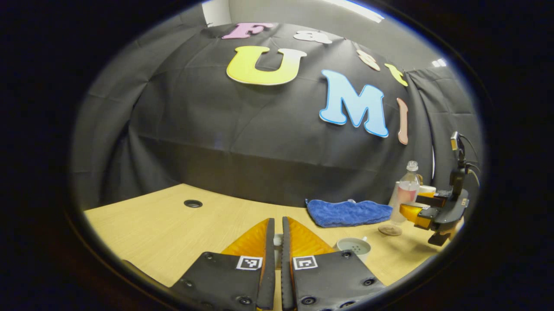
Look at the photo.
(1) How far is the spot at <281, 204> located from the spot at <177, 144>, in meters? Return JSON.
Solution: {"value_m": 0.508}
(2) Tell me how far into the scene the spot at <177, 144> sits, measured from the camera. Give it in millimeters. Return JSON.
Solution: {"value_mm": 452}
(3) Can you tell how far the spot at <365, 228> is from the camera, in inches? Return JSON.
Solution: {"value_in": 12.9}
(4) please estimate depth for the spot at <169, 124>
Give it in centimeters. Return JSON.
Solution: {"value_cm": 44.1}
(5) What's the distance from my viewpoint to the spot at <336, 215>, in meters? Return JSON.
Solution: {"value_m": 0.381}
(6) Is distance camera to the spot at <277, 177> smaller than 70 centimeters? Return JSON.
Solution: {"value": true}
